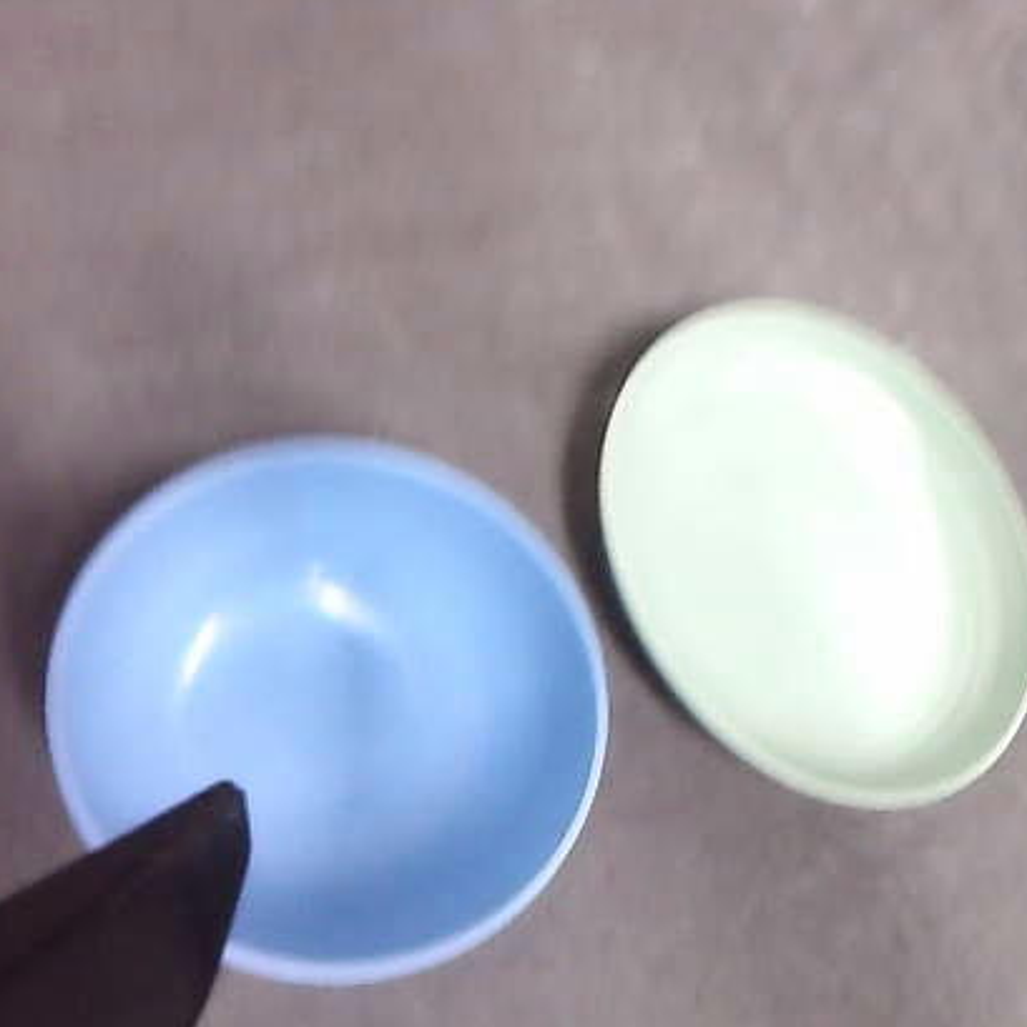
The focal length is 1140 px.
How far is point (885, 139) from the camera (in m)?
0.58
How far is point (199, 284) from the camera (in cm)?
36.5
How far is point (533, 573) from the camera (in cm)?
33.7
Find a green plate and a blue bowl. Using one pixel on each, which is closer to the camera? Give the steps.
Green plate: pixel (819, 546), depth ~ 44.3 cm
Blue bowl: pixel (330, 626), depth ~ 33.7 cm
Depths: 33.7 < 44.3
Answer: blue bowl
